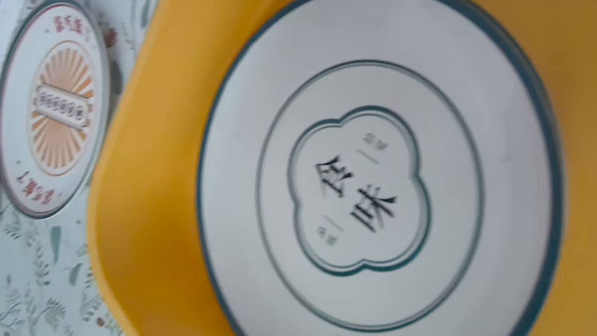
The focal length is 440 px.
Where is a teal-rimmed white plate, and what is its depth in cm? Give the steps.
Position in the image: (381, 201)
Edges: (198, 213), (562, 182)
Apparent size = √((562 − 198)² + (213 − 182)²) = 365 px
Real size ≈ 17.6 cm
Distance from the camera = focal length × real size / apparent size = 440 × 17.6 / 365 = 21.2 cm
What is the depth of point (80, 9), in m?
0.364
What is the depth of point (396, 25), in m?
0.194
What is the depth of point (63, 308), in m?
0.369
